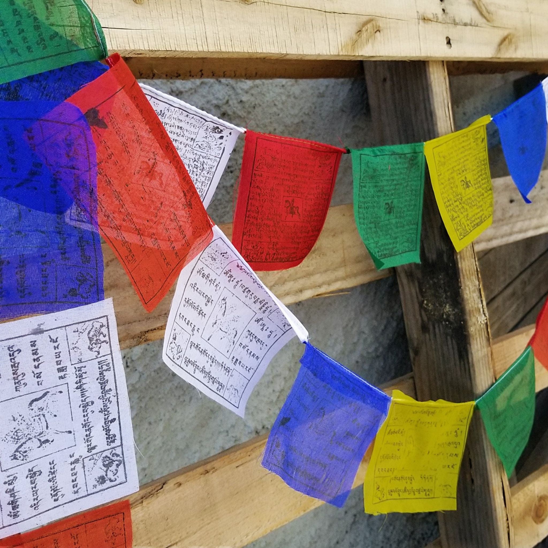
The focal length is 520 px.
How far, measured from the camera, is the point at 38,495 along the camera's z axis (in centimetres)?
50

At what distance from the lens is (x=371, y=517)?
1.25m

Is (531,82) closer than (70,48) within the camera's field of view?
No

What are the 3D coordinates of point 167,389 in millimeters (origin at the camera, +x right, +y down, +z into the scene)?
(-193, 208, 947)

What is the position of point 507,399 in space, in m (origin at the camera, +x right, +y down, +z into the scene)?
(0.44, 0.23, 0.98)

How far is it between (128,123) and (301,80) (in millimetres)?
655

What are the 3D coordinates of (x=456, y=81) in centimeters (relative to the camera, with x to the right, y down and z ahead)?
(47, -50, 135)

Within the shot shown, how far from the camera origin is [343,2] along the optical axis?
759mm

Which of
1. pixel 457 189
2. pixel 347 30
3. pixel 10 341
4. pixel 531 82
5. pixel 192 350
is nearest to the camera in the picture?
pixel 10 341

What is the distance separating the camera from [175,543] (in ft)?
2.31

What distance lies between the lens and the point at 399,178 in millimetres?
860

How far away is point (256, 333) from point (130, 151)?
0.87 feet

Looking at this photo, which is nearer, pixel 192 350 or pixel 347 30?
pixel 192 350

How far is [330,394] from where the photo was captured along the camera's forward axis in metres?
0.66

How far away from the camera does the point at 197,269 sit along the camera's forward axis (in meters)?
0.59

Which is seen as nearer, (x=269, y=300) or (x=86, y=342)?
(x=86, y=342)

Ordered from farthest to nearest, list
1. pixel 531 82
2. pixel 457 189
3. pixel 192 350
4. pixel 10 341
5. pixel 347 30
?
1. pixel 531 82
2. pixel 457 189
3. pixel 347 30
4. pixel 192 350
5. pixel 10 341

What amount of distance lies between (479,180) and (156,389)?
2.30 feet

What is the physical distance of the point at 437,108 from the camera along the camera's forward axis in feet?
3.07

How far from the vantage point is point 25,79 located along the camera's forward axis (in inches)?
18.2

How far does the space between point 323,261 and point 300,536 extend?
0.63m

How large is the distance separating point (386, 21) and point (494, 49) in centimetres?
30

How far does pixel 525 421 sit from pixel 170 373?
71 cm
